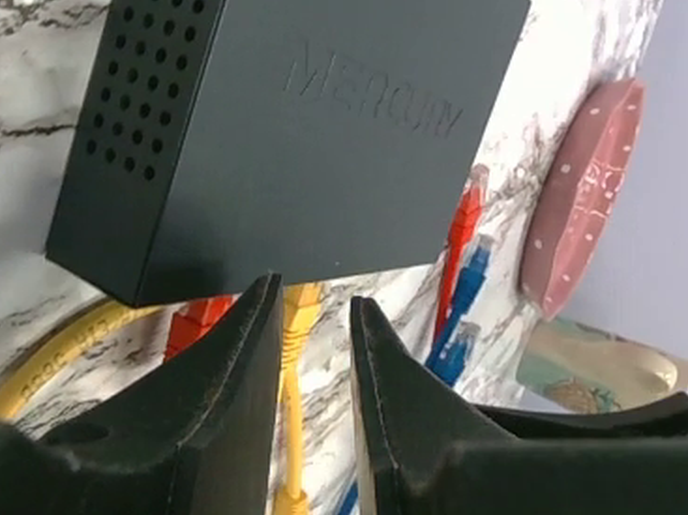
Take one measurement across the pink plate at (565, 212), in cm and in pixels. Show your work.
Actual size ≈ 16.8 cm
Opposite edges: (536, 302), (624, 81)
Size in pixels = √((624 - 536)² + (302 - 81)²) = 238 px
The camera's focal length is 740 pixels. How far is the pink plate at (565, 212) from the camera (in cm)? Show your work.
Distance = focal length × actual size / size in pixels = 740 × 16.8 / 238 = 52.2 cm
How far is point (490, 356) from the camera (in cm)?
55.2
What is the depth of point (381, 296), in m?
0.31
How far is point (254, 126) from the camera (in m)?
0.14
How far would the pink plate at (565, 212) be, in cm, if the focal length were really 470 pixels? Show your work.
Distance = focal length × actual size / size in pixels = 470 × 16.8 / 238 = 33.2 cm
